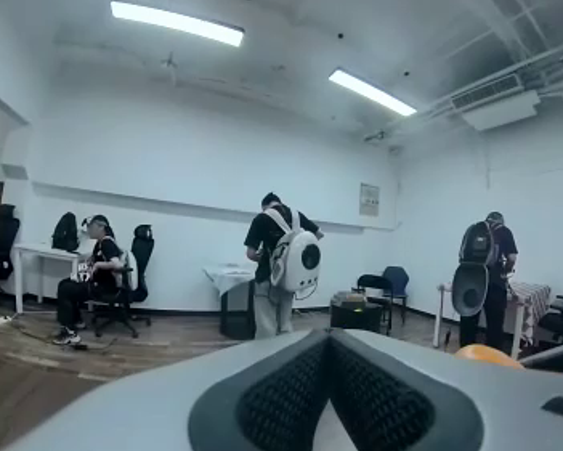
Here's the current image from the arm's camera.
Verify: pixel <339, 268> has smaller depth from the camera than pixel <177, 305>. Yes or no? No.
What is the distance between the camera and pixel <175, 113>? 3.43 m.
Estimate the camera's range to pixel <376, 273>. 4.58 m.
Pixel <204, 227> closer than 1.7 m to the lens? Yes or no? No.
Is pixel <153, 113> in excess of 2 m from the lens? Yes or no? Yes.
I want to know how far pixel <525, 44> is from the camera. 1.49 m.
